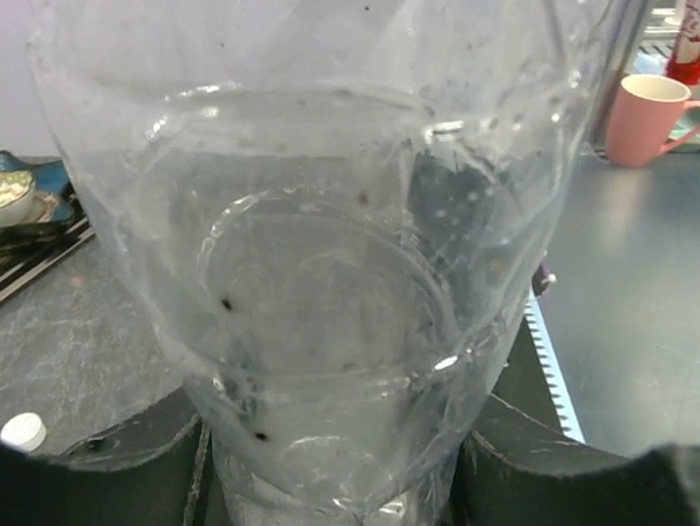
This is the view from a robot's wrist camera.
**Of pixel [570, 232] and pixel [203, 168], which one is farther from the camera?**
pixel [570, 232]

**Pixel [570, 232] and pixel [281, 311]: distance, in mm? Digits only.**
634

**Does the camera see pixel [548, 367] at a greater distance than pixel [167, 31]?**
Yes

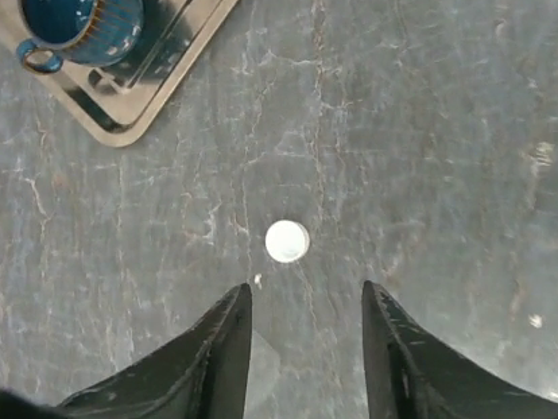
**Of pixel [239, 45] and pixel [57, 193], which one is farther from the camera?**
pixel [57, 193]

**Pixel [302, 112] and pixel [289, 309]: distance, in mm? Digits only.**
150

**Does the camera see pixel [38, 202] at a greater distance than pixel [289, 309]?**
Yes

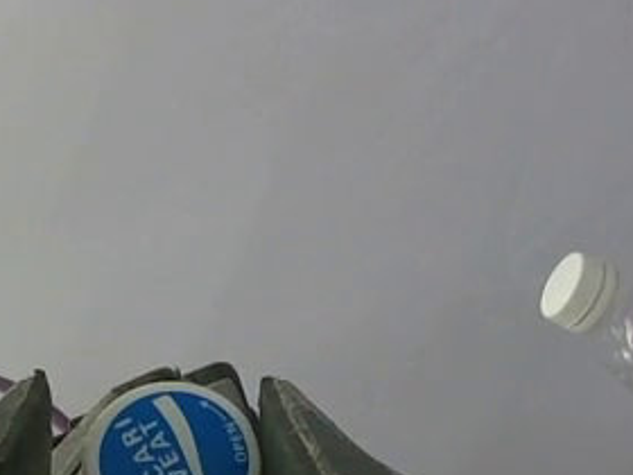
**Of pixel [335, 59] and pixel [177, 439], which one is farther from the camera?**
pixel [335, 59]

**Pixel [28, 30] and pixel [177, 439]: distance, in mm? Digits only.**
711

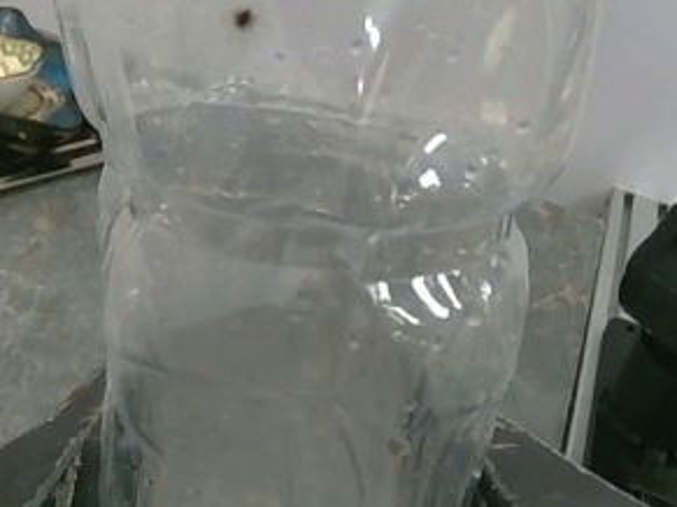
**Of pixel [305, 177] and pixel [43, 377], which one is farther from the camera?**
pixel [43, 377]

**Pixel [43, 377] and pixel [98, 329]: distance, in mm? Digits only.**
52

